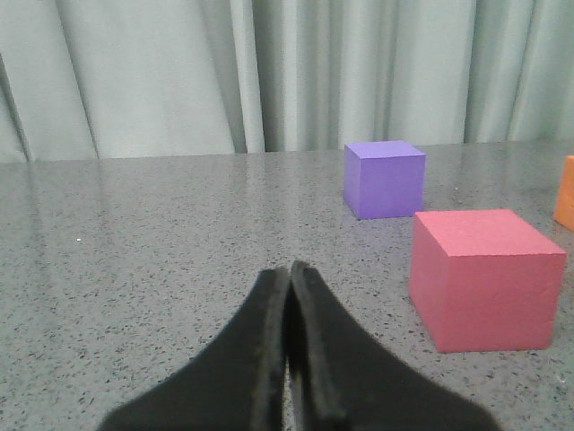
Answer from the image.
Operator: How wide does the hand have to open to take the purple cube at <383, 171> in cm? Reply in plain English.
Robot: 7.7 cm, roughly.
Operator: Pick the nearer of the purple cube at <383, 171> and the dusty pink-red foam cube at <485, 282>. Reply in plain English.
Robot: It looks like the dusty pink-red foam cube is nearer.
